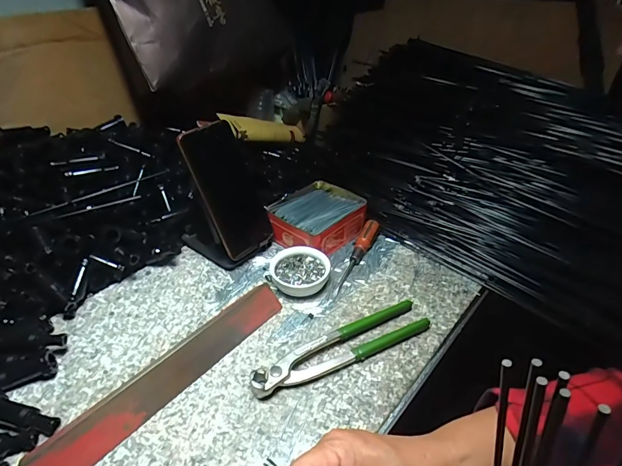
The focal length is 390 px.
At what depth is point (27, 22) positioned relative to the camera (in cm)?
53.1

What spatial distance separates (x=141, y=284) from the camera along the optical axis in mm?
490

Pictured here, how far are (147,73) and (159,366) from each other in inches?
16.62

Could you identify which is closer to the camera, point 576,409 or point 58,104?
point 576,409

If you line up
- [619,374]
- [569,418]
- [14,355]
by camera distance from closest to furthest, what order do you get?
[569,418] < [619,374] < [14,355]

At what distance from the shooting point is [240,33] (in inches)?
30.82

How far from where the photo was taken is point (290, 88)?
0.799m

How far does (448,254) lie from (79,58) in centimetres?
61.5

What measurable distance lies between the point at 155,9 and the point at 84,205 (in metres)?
0.305

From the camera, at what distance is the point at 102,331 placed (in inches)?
16.84

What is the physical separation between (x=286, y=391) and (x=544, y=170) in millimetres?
467

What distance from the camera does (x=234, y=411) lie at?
1.151ft

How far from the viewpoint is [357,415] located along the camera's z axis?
34.8cm

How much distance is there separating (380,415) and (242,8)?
740 mm

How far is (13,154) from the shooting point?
0.516 meters

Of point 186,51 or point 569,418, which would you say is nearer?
point 569,418

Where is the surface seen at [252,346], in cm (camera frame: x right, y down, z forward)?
(-6.1, 12.1, 41.0)

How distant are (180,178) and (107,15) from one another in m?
0.255

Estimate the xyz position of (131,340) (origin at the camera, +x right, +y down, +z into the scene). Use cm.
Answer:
(-19.4, 11.6, 41.8)

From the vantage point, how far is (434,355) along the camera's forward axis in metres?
0.405

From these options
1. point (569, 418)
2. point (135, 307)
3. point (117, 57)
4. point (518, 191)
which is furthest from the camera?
point (117, 57)

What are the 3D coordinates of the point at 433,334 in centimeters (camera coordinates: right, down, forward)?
(13.5, 11.2, 42.5)
